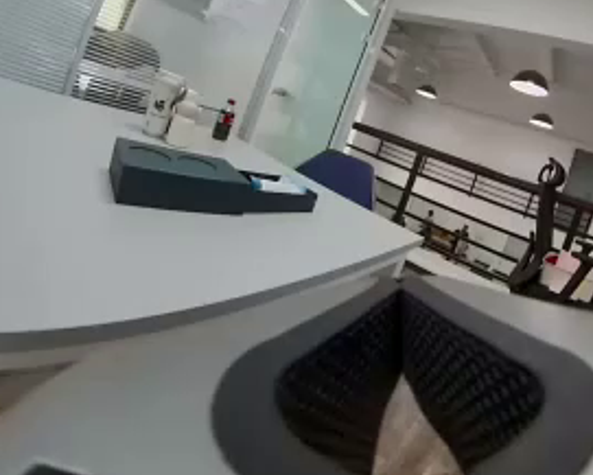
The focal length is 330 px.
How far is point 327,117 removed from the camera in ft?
8.547

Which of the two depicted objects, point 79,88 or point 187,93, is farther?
point 79,88

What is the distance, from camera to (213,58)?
1.674 metres

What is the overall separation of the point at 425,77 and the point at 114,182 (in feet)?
19.583

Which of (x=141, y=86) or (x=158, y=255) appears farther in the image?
(x=141, y=86)

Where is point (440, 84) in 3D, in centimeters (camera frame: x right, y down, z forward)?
(262.5, -273.5, 517.9)

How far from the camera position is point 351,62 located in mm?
2474

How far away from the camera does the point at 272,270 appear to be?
526 millimetres

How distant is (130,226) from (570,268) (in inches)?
75.66

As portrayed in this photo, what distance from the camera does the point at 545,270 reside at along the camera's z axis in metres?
1.496

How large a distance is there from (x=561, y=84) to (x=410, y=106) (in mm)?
2987

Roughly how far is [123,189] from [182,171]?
10.2 cm

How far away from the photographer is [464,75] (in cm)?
489.4

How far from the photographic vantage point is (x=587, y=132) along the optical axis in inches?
164.10

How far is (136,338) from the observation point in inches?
14.03

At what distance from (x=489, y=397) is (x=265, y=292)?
1.361ft

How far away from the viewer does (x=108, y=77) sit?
140.0 cm

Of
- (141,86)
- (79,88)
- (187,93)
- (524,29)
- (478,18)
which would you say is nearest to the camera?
(187,93)

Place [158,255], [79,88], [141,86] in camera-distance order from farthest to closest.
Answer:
[141,86] > [79,88] > [158,255]

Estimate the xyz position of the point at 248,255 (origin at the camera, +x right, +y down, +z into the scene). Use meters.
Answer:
(-0.075, 0.028, 0.547)

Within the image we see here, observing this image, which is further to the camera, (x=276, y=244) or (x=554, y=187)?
(x=554, y=187)

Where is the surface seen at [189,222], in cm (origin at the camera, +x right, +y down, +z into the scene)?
(-17.9, -2.0, 57.4)

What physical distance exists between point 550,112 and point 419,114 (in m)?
2.552
